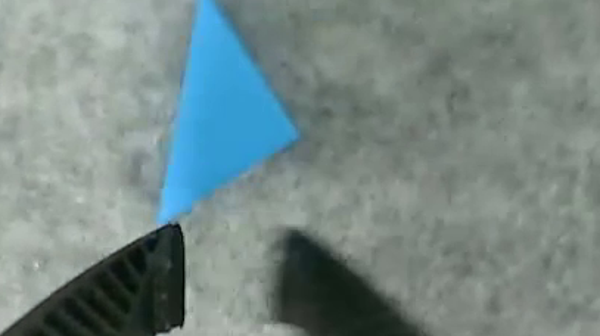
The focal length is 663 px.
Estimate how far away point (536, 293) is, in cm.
14.7
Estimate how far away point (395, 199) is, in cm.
14.4
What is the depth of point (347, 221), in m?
0.14
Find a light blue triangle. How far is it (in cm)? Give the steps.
Pixel: (223, 112)
Opposite edges: (177, 106), (295, 128)
Span in the image = sqrt((295 - 177)^2 + (128 - 106)^2) = 120 px
Real span ≈ 2.5 cm
Distance from the camera = focal length * real span / span in the image = 663 * 2.5 / 120 = 13.8 cm
